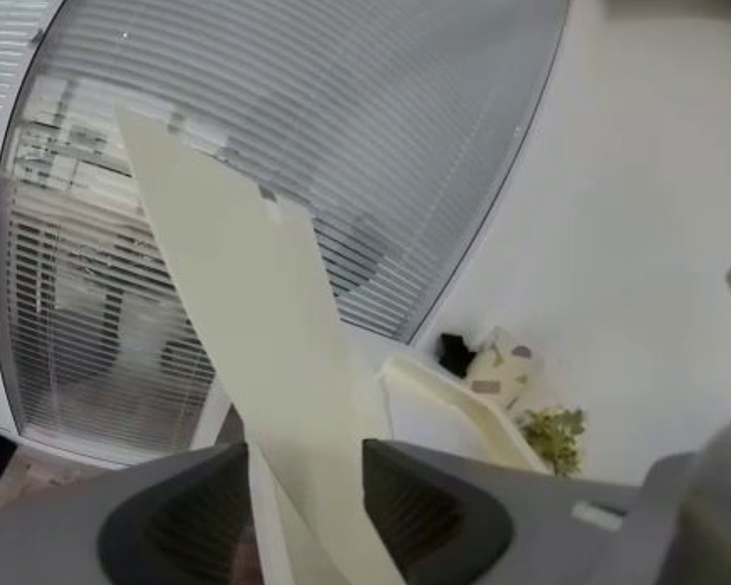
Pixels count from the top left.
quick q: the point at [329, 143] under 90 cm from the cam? yep
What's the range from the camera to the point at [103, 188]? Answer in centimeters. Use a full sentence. Along the camera's viewing axis, the point at [103, 188] is 28.0 cm out.
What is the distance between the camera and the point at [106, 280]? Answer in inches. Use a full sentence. Looking through the camera, the point at [106, 280] is about 12.7 in away.
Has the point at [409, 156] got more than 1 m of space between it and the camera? nope
